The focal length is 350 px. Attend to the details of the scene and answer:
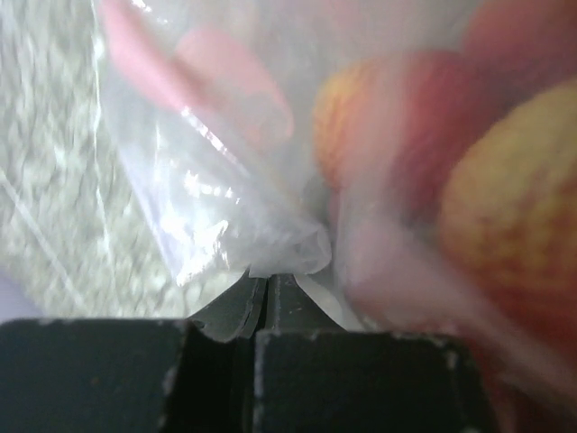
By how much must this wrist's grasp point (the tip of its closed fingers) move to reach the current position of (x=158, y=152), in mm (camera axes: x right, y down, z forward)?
(-52, -47, 7)

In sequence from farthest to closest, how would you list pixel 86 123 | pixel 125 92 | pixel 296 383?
pixel 86 123 > pixel 125 92 > pixel 296 383

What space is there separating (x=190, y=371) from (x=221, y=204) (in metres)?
0.115

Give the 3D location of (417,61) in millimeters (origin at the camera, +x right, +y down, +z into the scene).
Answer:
(38, -45, 101)

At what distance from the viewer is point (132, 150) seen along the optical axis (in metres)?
0.164

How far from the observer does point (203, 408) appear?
4.5cm

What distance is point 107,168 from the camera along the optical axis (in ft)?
0.586

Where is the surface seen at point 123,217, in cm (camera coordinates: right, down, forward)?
(-8.8, -0.1, 18.9)

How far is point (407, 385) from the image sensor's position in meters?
0.030

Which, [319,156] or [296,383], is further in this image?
[319,156]

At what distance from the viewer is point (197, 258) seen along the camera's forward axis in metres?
0.167

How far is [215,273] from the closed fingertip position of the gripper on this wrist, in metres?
0.038

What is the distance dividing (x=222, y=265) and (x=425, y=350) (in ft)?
0.447

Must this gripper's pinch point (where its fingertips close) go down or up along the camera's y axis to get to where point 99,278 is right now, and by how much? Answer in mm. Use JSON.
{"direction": "down", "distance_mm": 20}

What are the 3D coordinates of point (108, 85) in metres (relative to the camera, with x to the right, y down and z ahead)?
(-0.080, -0.060, 0.156)

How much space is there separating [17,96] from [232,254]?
0.150 meters

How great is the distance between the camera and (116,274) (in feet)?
0.699

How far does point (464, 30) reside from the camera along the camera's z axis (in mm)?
95

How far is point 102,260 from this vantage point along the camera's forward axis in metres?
0.214

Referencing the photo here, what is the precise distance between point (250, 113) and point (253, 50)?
0.022 m

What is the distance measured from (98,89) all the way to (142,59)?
0.120 feet

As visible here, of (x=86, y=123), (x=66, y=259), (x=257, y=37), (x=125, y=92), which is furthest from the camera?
(x=66, y=259)

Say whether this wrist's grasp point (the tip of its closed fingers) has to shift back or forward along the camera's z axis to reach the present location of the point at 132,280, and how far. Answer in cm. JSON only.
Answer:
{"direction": "forward", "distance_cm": 5.9}

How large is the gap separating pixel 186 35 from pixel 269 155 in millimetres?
54

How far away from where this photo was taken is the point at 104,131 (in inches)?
6.66

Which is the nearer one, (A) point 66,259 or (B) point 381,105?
(B) point 381,105
